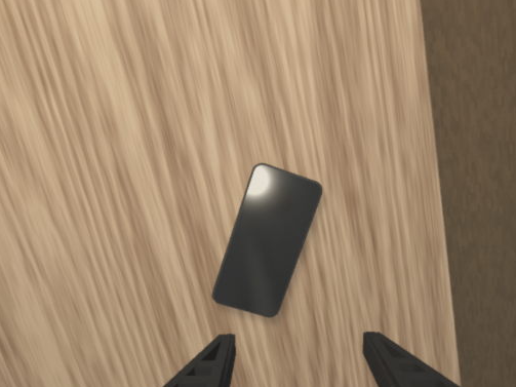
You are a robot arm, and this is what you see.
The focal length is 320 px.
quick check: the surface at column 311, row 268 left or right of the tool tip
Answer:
From what I can see, right.
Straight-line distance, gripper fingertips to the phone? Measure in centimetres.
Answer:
The fingertips are 17.7 centimetres from the phone.
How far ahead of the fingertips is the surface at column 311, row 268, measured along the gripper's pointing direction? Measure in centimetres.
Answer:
It's 18.7 centimetres.
